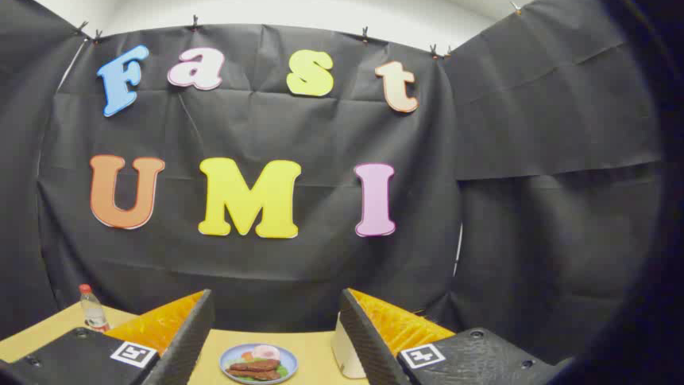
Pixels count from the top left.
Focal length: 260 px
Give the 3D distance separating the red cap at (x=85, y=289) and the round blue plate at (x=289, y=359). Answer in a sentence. My estimate is 587 mm.
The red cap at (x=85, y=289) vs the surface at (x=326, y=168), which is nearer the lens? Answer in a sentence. The closer one is the red cap at (x=85, y=289).
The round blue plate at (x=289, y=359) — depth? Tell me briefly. About 546 mm.
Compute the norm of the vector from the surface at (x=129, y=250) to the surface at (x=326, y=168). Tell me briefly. About 815 mm apart.
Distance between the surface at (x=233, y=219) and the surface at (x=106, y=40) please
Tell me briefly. ~1219 mm
